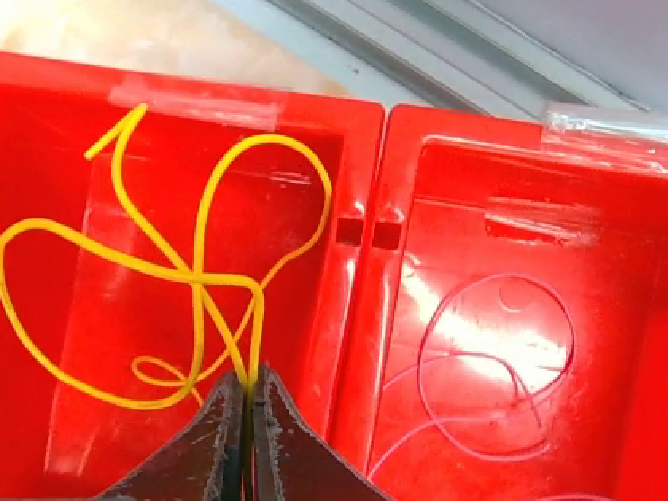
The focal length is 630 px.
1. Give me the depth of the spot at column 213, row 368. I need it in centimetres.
23.4
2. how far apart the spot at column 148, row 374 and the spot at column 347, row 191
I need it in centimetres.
12.1
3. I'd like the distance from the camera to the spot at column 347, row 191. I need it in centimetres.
16.8
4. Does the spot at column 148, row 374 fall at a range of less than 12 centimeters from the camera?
No
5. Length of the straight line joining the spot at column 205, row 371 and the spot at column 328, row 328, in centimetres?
8.9
